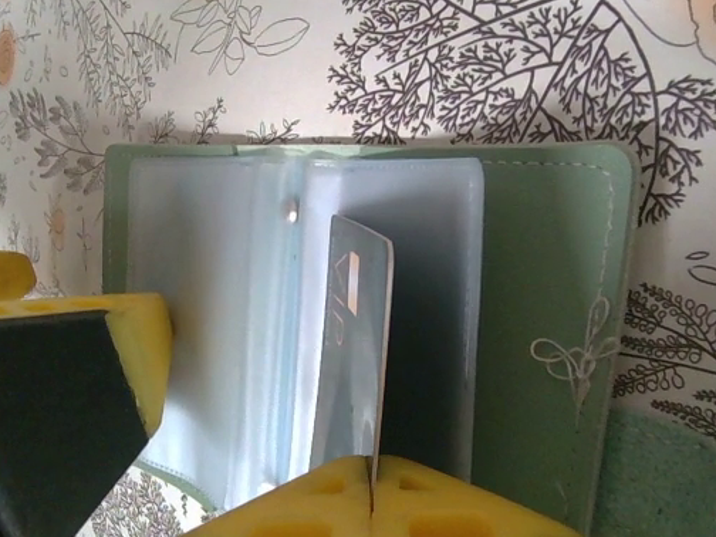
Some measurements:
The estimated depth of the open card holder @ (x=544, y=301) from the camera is 3.7 inches.
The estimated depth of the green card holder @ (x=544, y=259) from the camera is 3.7 inches.
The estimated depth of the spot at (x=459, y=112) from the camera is 4.3 inches.
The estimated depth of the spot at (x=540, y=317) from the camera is 3.7 inches.
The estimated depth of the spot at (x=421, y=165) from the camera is 4.1 inches.
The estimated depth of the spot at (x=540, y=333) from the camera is 3.7 inches.
